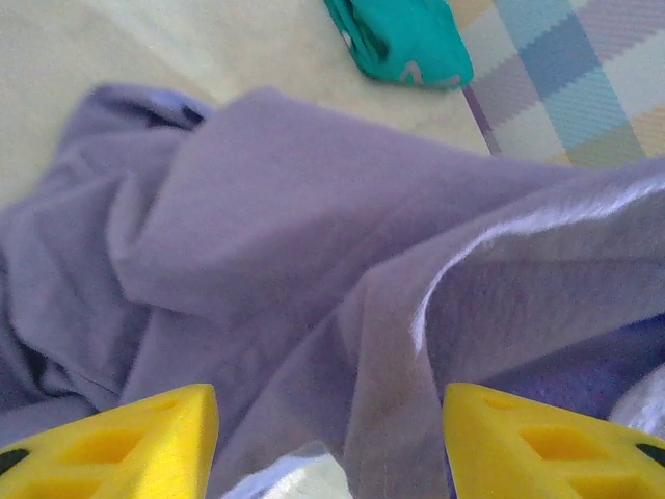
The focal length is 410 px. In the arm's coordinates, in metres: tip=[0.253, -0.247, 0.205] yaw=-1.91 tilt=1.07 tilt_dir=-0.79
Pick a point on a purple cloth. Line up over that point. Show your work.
Purple cloth: at (375, 295)
Where the gripper would land: (330, 405)
Offset right in the picture ≈ -0.004 m
Offset up in the picture ≈ 0.020 m
Picture right, in the arm's axes = (cos(yaw), sin(yaw)) = (cos(-1.91), sin(-1.91)) = (-0.333, -0.943)
Picture up, in the arm's axes = (-sin(yaw), cos(yaw)) = (0.943, -0.333)
Move = offset right × picture right + offset up × picture up = -0.004 × (-0.333, -0.943) + 0.020 × (0.943, -0.333) = (0.020, -0.003) m
New position = tip + move = (0.253, -0.247) + (0.020, -0.003) = (0.273, -0.250) m
Distance to move = √(0.020² + (-0.003)²) = 0.02022 m
Lined up before moving (within 0.02 m)? 0.02022 ≥ 0.02, so no
